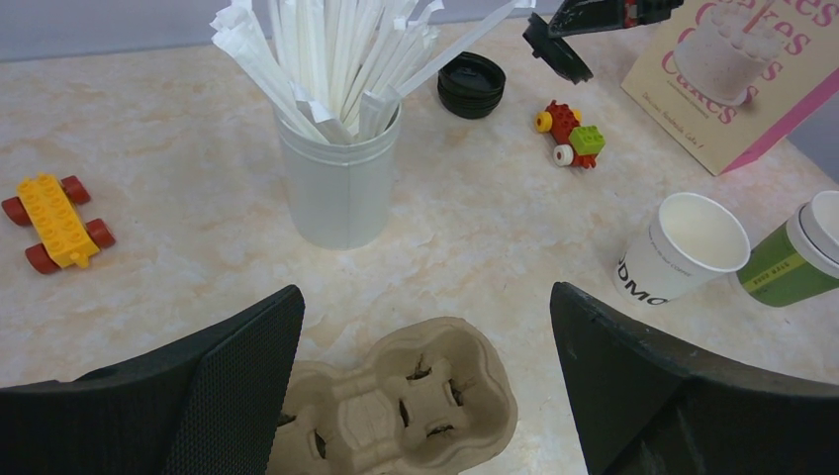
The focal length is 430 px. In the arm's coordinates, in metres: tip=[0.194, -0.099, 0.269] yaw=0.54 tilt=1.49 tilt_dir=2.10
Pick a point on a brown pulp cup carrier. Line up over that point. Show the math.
Brown pulp cup carrier: at (412, 415)
Going straight down, the gripper lands at: (389, 413)
Error right in the picture ~ 0.020 m
Error up in the picture ~ 0.008 m
Picture right, in the arm's axes = (cos(yaw), sin(yaw)) = (cos(0.54), sin(0.54)) = (0.858, 0.514)
Picture up, in the arm's axes = (-sin(yaw), cos(yaw)) = (-0.514, 0.858)
Move = error right * picture right + error up * picture up = 0.020 * (0.858, 0.514) + 0.008 * (-0.514, 0.858) = (0.013, 0.017) m
Goal = tip + move = (0.194, -0.099) + (0.013, 0.017) = (0.207, -0.082) m
Length of the move = sqrt(0.013**2 + 0.017**2) = 0.021 m
Already lined up (within 0.02 m)? 0.021 >= 0.02, so no
